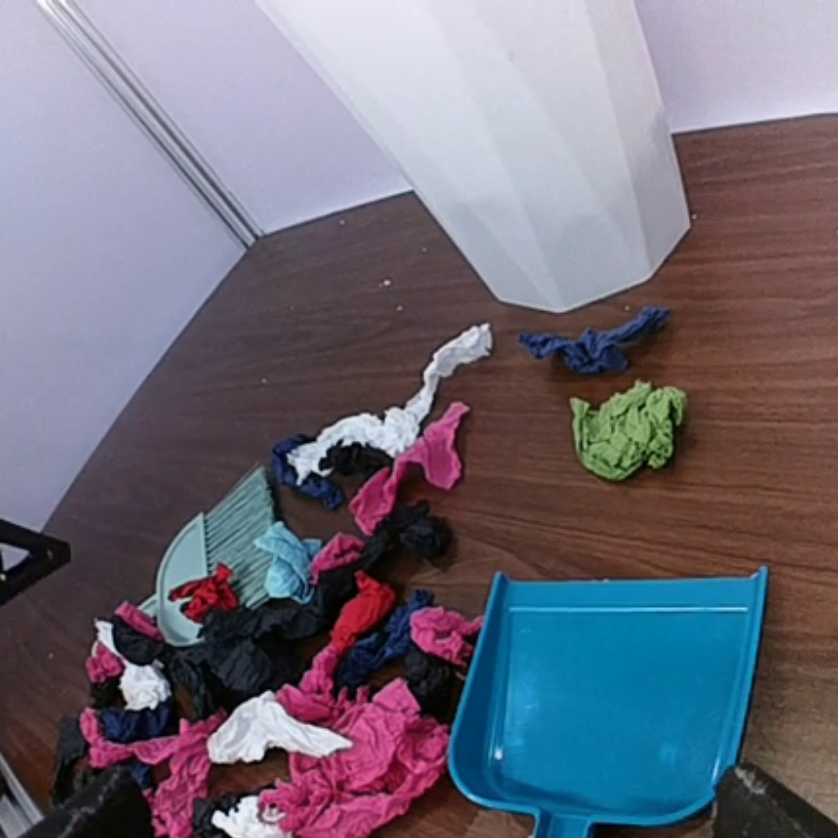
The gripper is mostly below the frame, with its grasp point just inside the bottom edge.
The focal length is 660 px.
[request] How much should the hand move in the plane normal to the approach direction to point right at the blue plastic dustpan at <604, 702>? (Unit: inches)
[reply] Right: 2.9 inches, down: 4.1 inches.
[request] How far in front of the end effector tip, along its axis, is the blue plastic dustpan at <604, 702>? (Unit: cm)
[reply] 13.2 centimetres.
